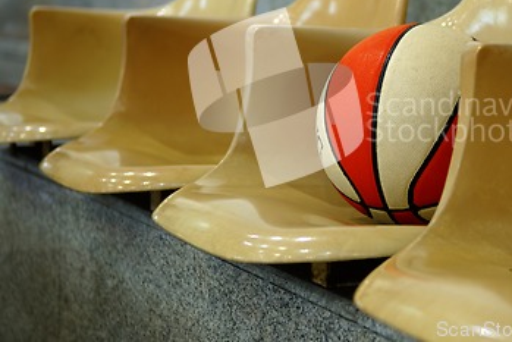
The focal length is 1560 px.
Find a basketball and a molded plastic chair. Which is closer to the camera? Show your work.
Basketball: pixel (392, 121), depth ~ 179.4 cm
Molded plastic chair: pixel (492, 16), depth ~ 205.8 cm
Compare the depths: 179.4 < 205.8
Answer: basketball
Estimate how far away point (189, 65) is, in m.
2.43
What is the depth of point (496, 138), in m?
1.59
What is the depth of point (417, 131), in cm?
178.2
